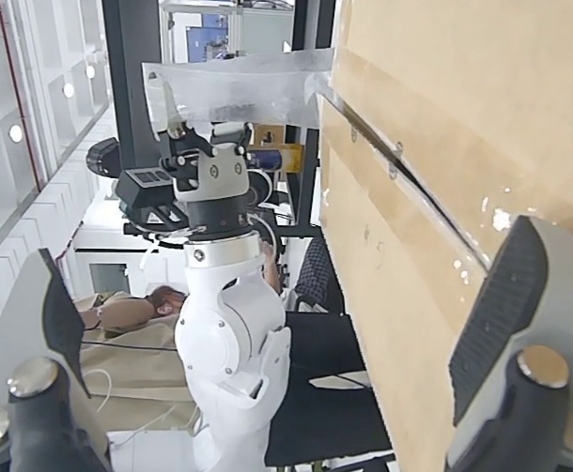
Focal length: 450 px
Prompt: which is deeper point <27, 330> or the tape at <238, 78>
Response: tape at <238, 78>

Prompt: Please tell me the depth of point <568, 165> as seen from the camera. I need it in millimetres. Digits only.
Response: 98

Prompt: From where the camera sits, does point <439, 106> lie nearer than point <486, 364>?
Response: No.

Prompt: How much more distant than point <208, 219> is point <109, 11>, in millimetres? Digits only.
Response: 231

Prompt: How far does point <515, 266> lie from the point of view of this shot, in millimetres? Digits only.
Response: 90

Prompt: Estimate the real-world distance between point <208, 219> and the tape at <238, 78>. I need it in millimetres. Digits only.
Response: 129

